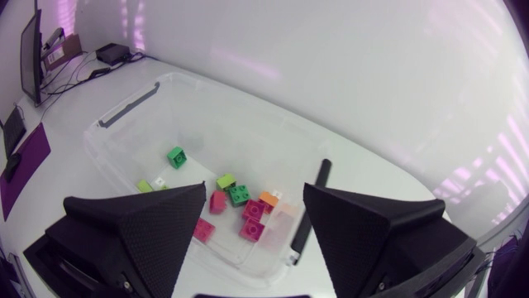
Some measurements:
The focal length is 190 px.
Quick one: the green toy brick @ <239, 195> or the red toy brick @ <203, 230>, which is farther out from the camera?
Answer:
Looks like the green toy brick.
